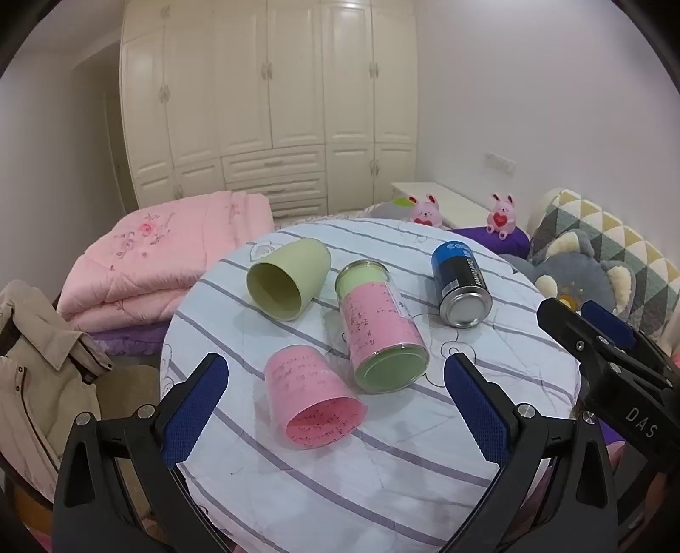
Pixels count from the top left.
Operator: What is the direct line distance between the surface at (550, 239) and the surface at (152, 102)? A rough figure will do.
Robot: 251 centimetres
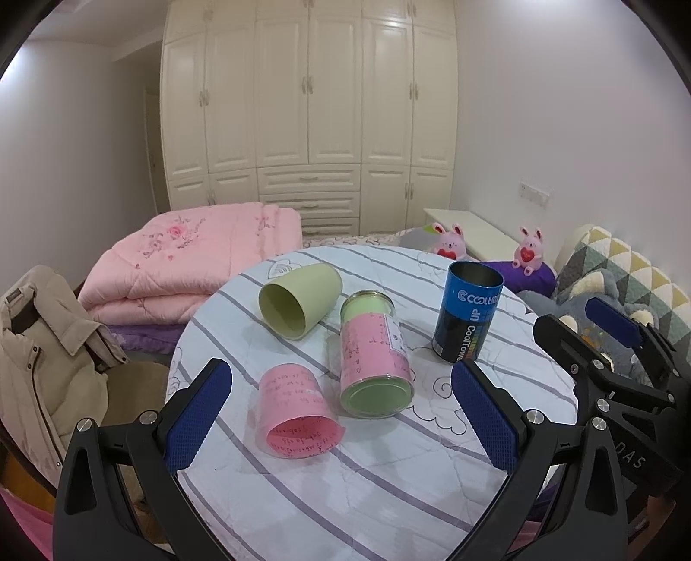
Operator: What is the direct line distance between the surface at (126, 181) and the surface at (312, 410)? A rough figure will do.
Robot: 342 centimetres
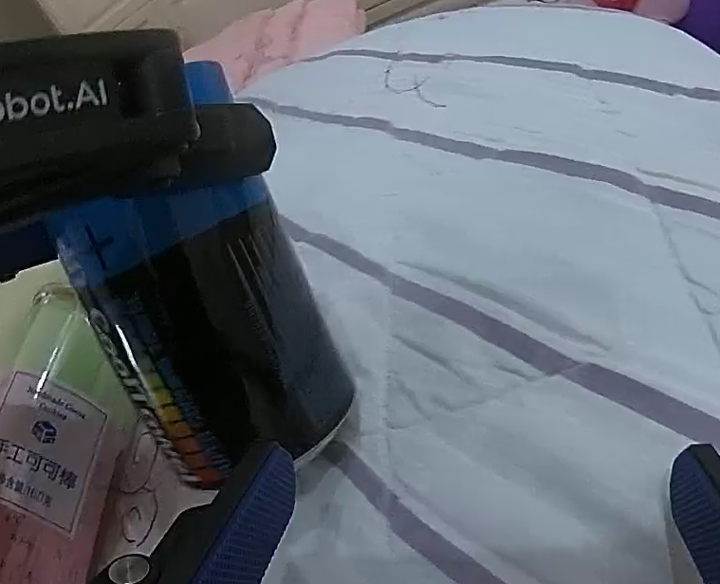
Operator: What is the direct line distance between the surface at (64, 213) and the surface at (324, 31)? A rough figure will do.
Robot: 128 centimetres
